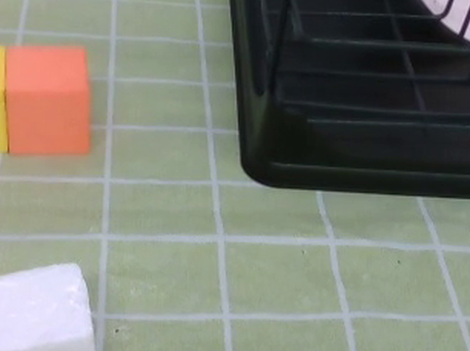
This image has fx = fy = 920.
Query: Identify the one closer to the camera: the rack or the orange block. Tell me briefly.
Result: The orange block, it seems.
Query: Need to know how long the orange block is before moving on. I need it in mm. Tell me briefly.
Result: Roughly 50 millimetres.
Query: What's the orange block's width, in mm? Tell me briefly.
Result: roughly 36 millimetres
